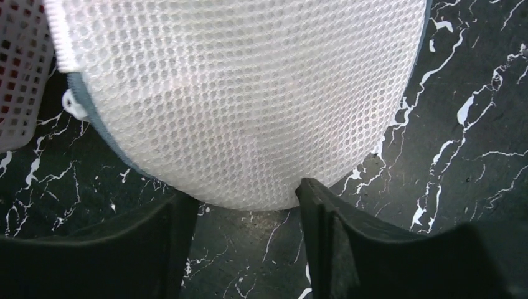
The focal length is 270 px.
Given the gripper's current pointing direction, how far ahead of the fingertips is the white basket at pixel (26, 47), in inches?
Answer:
5.5 inches in the pointing direction.
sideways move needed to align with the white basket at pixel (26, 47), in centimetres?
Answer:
Probably 19.7 centimetres to the left.
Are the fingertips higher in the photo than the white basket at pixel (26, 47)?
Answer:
No.
